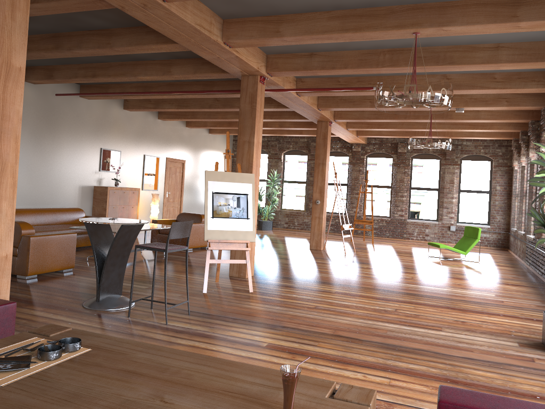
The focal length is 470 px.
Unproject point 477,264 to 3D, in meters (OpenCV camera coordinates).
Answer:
(4.52, 1.80, 10.40)

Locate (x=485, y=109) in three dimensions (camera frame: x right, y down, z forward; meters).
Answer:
(4.02, -1.38, 8.91)

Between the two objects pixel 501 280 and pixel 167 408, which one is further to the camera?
pixel 501 280

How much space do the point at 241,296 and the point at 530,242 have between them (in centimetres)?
748

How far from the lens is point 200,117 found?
1251cm

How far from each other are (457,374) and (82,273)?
17.0ft

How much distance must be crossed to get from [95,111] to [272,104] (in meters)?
4.06

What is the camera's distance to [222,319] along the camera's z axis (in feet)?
15.8

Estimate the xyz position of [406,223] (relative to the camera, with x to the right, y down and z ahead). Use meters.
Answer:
(4.33, 1.33, 15.21)

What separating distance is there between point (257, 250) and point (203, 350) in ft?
22.0

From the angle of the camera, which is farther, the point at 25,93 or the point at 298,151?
the point at 298,151

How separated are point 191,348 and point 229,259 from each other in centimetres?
507

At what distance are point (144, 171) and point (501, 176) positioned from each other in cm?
1049

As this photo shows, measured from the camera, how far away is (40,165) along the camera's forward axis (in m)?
9.38

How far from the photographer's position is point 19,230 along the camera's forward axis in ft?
20.3

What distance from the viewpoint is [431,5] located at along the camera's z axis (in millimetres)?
4890

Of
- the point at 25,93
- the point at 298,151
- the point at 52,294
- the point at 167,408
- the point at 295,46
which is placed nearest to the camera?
the point at 167,408

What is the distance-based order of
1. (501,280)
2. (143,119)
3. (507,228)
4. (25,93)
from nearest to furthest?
(501,280), (25,93), (143,119), (507,228)

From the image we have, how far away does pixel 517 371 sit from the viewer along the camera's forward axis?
3826mm

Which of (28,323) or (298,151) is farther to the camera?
(298,151)

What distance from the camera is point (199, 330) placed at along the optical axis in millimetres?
4386

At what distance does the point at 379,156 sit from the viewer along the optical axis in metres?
15.7

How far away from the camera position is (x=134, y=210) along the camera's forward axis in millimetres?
11599
